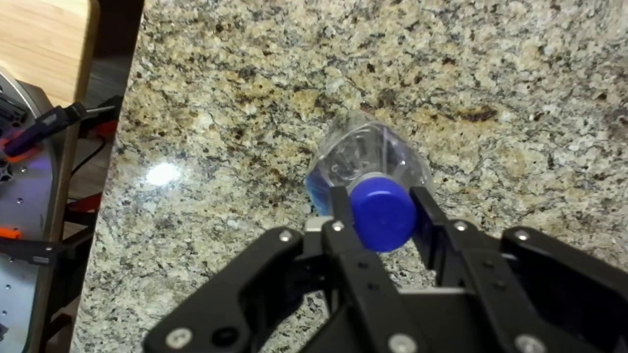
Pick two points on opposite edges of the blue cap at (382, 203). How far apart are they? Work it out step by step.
Real size ≈ 3.3 cm
Edges: (378, 177), (391, 250)
Apparent size = sqrt((391 - 378)^2 + (250 - 177)^2) = 74 px
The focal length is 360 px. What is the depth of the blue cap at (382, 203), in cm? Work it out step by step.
Depth = focal length * real size / apparent size = 360 * 3.3 / 74 = 16.1 cm
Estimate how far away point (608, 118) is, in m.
0.31
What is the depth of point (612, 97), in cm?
30.4
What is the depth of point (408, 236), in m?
0.16
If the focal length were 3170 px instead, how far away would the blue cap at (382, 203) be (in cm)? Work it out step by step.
Depth = focal length * real size / apparent size = 3170 * 3.3 / 74 = 141.4 cm
